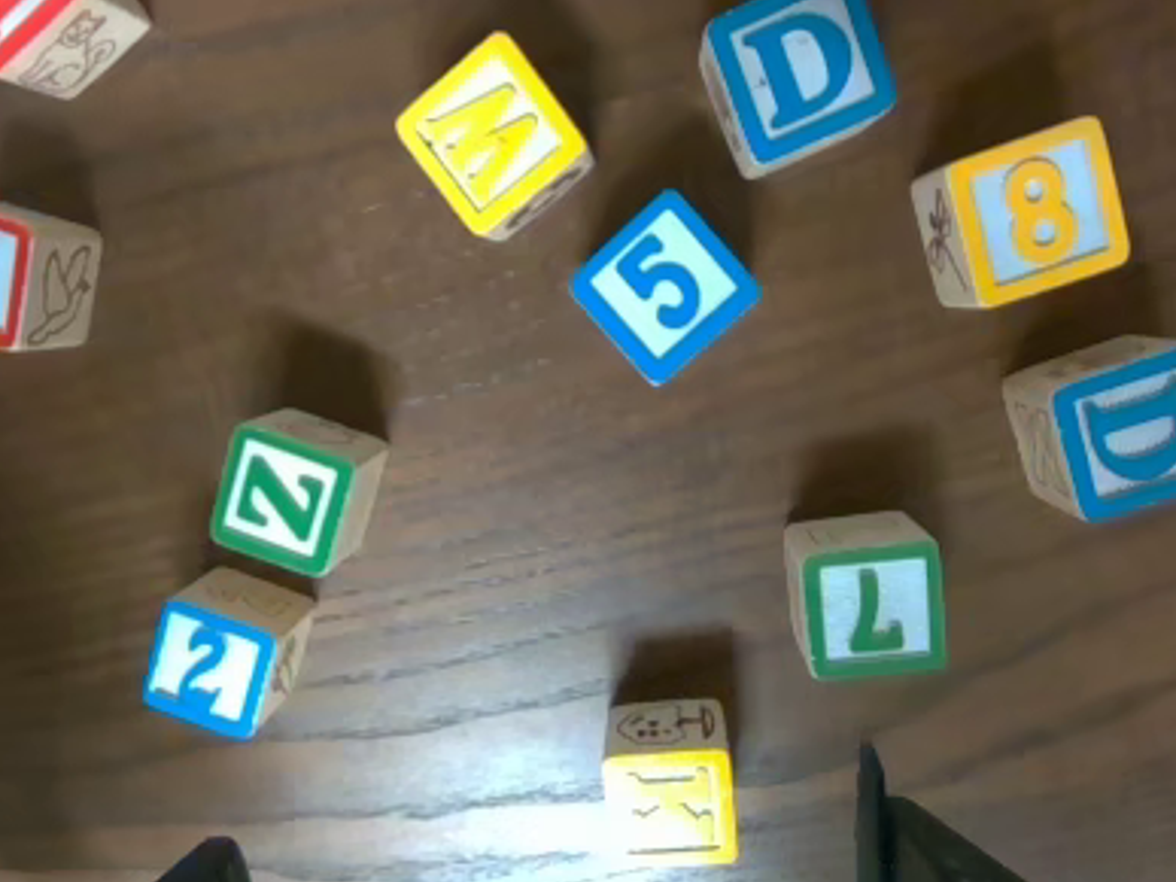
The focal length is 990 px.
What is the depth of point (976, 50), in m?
0.216
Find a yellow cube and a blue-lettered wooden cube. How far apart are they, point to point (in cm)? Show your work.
Yellow cube: pixel (1019, 211), depth ≈ 19.3 cm
Blue-lettered wooden cube: pixel (663, 287), depth ≈ 20.6 cm
Gap in the image plane ≈ 7.0 cm
Depth gap = 20.6 − 19.3 = 1.3 cm
Total distance = √(gap in the image plane² + depth gap²) = √(7.0² + 1.3²) = 7.1 cm
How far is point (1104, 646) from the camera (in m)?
0.244
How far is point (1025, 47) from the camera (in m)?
0.215
